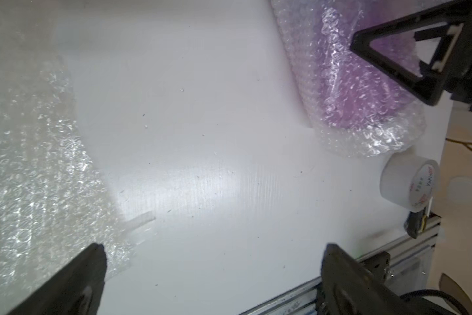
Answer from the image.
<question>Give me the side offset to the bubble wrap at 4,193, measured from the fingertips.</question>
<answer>17.9 cm to the left</answer>
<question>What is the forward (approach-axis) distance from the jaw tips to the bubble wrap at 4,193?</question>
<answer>about 8.2 cm</answer>
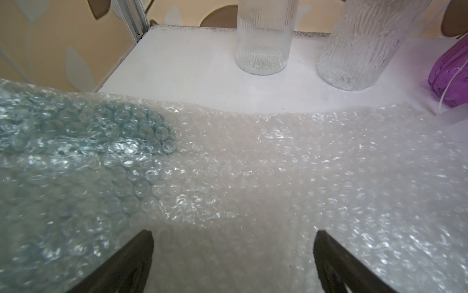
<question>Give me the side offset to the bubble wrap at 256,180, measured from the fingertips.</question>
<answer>2.3 cm to the right</answer>
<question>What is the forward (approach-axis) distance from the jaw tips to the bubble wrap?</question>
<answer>about 6.7 cm</answer>
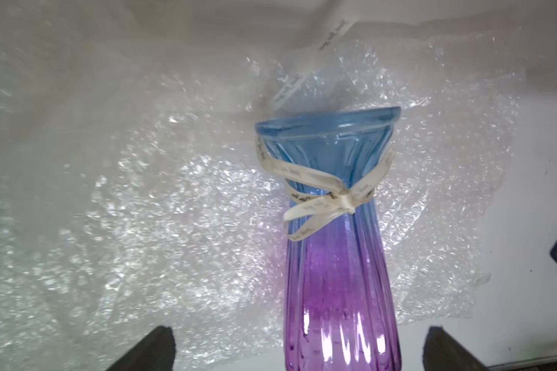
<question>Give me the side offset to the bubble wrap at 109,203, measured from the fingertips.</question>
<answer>15.8 cm to the left</answer>
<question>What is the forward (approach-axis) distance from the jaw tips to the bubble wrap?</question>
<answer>about 12.4 cm</answer>
